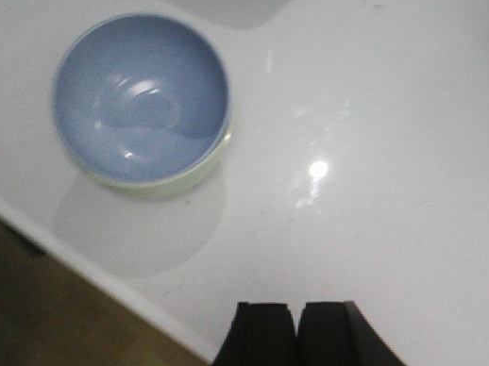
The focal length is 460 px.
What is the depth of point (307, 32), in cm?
50.4
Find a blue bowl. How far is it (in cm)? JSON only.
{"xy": [143, 95], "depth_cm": 42.0}
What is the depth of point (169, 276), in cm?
37.2
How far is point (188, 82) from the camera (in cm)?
40.9
